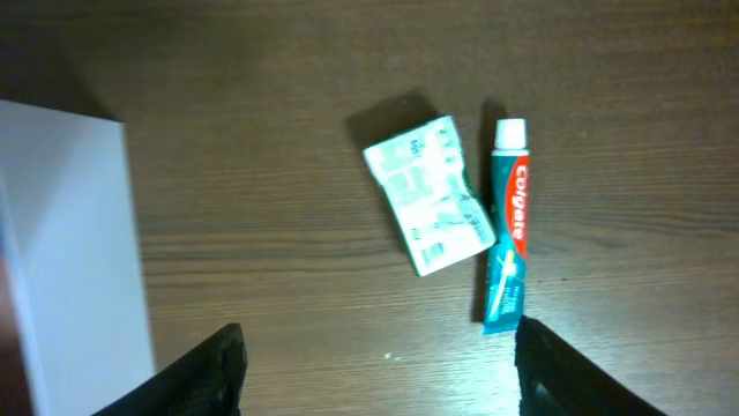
the toothpaste tube near <506, 264> offset from gripper (L/R) = right by 90 millimeters
the toothpaste tube near <506, 264> axial distance ahead of gripper = 134 millimeters
